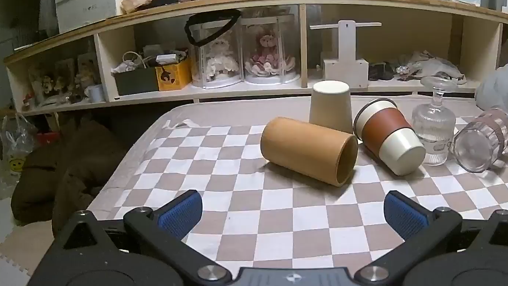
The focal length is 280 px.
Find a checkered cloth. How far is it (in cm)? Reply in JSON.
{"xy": [279, 214], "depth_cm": 32.5}
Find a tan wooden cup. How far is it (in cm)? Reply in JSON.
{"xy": [308, 149], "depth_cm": 35.3}
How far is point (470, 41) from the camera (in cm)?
91.8
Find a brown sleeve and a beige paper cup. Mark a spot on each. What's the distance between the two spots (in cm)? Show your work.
Brown sleeve: pixel (385, 133), depth ≈ 37.9 cm
Beige paper cup: pixel (330, 106), depth ≈ 40.1 cm
Difference across the image ≈ 8.6 cm
Depth difference = 40.1 - 37.9 = 2.2 cm
Distance = √(difference across the image² + depth difference²) = √(8.6² + 2.2²) = 8.9 cm
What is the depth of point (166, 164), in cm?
42.1
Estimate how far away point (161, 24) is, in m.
0.984
